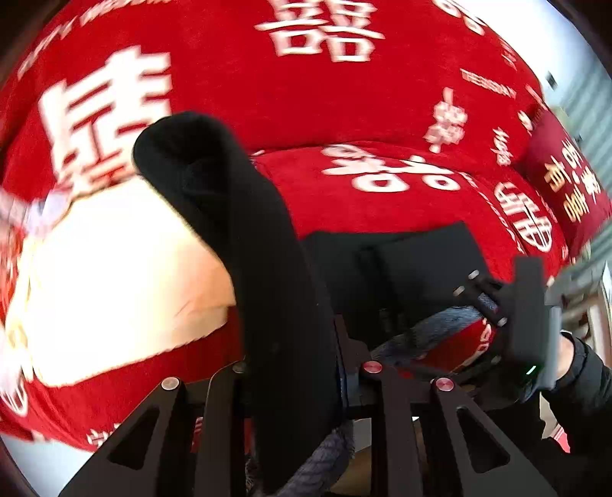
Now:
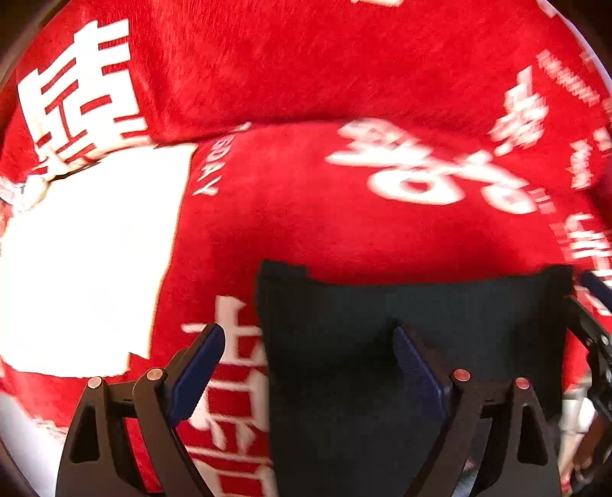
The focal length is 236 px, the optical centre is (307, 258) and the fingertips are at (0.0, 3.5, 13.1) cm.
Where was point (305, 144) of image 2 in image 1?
[306, 163]
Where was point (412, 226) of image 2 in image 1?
[383, 207]
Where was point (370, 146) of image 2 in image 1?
[347, 161]
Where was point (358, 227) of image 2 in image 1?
[353, 209]
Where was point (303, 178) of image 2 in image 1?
[311, 185]
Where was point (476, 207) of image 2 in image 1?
[420, 191]
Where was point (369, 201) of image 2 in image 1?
[355, 195]
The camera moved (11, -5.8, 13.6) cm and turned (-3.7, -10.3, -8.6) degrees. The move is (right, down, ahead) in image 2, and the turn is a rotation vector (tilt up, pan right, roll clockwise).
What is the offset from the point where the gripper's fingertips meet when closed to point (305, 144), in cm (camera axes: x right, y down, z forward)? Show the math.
In image 1: (306, 163)
Lens distortion: small
With the camera's turn undone = (306, 163) rotated by (3.7, 10.3, 8.6) degrees = (366, 147)
Shift in x = 366 − 305 = 61 px
Pixels from centre = 366 − 307 = 59 px
Depth = (focal length × move right − pixels from centre × move ahead) / shift = (236 × 11 − 59 × 13.6) / 61 = (2596 − 802.4) / 61 = 1793.6 / 61 = 29.4 cm
Right of the camera ≈ -0.2 cm
Down from the camera ≈ -15.5 cm
From the fingertips = (right, down, depth) − fingertips = (-0.2, -15.5, 29.4) − (0.0, 3.5, 13.1) = (-0.2, -19.0, 16.3) cm
Between the fingers? no
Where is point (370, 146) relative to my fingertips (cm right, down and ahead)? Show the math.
In image 1: (347, 161)
Lens distortion: noticeable, but triangulation still works here
With the camera's turn undone = (347, 161) rotated by (3.7, 10.3, 8.6) degrees = (411, 148)
Shift in x = 411 − 370 = 41 px
Pixels from centre = 411 − 307 = 104 px
Depth = (focal length × move right − pixels from centre × move ahead) / shift = (236 × 11 − 104 × 13.6) / 41 = (2596 − 1414.4) / 41 = 1181.6 / 41 = 28.8 cm
Right of the camera ≈ 8.6 cm
Down from the camera ≈ -15.4 cm
From the fingertips = (right, down, depth) − fingertips = (8.6, -15.4, 28.8) − (0.0, 3.5, 13.1) = (8.6, -18.9, 15.7) cm
Between the fingers? no
